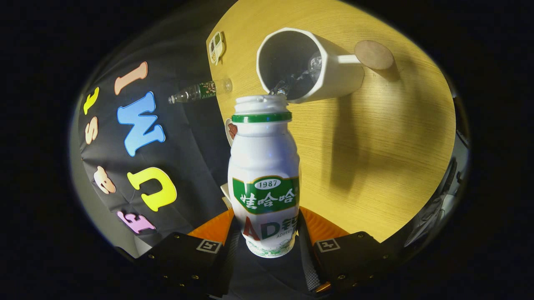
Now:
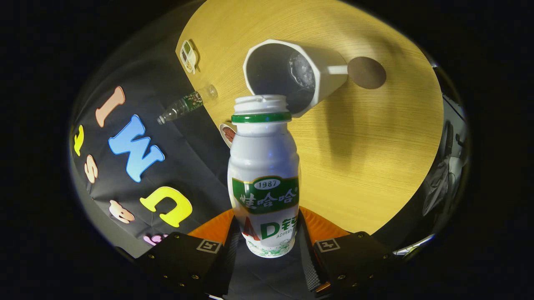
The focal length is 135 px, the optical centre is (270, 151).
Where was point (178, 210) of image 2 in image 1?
[162, 195]
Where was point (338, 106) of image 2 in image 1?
[347, 114]
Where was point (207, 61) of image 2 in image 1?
[231, 55]
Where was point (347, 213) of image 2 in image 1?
hidden
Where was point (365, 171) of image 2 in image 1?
[362, 192]
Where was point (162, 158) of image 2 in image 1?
[162, 139]
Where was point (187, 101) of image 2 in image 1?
[201, 87]
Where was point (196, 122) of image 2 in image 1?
[206, 113]
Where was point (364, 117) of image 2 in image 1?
[373, 129]
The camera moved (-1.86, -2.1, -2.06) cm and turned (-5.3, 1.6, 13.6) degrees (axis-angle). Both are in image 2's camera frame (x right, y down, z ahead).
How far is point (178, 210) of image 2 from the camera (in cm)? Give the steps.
Same point in image 1: (162, 195)
Lens distortion: too large to triangulate
Depth by eye ≈ 59.9 cm
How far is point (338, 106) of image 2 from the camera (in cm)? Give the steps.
Same point in image 1: (347, 114)
Lens distortion: too large to triangulate
Depth by eye ≈ 18.8 cm
